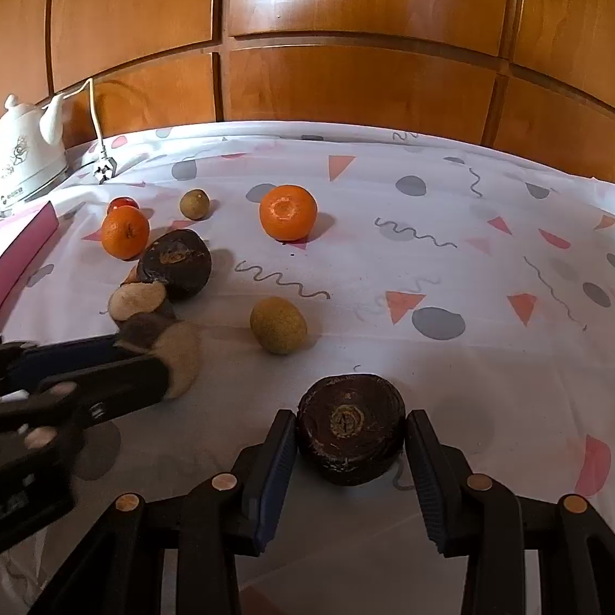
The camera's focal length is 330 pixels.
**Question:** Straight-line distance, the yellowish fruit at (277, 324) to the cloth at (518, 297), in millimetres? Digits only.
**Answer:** 159

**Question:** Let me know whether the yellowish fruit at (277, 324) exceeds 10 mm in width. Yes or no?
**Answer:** yes

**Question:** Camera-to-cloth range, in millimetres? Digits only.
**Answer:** 206

